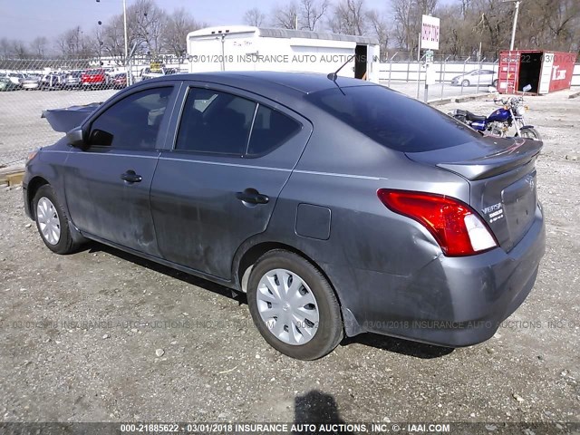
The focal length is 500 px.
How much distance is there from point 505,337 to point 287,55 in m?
13.7

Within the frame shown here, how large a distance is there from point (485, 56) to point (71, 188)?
69977 mm

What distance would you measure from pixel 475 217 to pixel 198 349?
73.0 inches

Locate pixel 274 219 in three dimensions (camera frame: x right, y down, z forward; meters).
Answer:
(-0.09, 0.01, 2.83)

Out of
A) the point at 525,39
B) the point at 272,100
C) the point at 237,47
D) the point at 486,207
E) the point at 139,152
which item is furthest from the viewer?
the point at 525,39

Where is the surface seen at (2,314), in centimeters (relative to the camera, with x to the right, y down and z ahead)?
(-207, 70, 363)

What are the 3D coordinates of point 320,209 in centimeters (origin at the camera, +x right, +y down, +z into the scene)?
(16, -4, 267)

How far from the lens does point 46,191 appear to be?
454cm

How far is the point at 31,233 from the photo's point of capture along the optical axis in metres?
5.36

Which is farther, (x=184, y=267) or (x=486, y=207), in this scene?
(x=184, y=267)

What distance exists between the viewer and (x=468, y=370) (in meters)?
2.96

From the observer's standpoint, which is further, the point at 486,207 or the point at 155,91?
the point at 155,91

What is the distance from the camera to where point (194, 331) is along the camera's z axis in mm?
3408

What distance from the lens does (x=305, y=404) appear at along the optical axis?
2684 mm

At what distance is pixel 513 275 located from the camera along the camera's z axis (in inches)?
102

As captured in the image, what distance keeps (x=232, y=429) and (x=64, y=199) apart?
2.70 meters

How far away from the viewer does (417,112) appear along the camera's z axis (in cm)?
338

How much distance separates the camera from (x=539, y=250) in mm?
3035

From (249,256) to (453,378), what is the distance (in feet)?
4.54

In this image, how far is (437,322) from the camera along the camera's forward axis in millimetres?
2498

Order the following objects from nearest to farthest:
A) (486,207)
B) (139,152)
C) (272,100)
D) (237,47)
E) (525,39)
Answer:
1. (486,207)
2. (272,100)
3. (139,152)
4. (237,47)
5. (525,39)

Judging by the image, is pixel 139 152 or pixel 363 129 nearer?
pixel 363 129

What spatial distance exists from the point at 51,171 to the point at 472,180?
3.54m
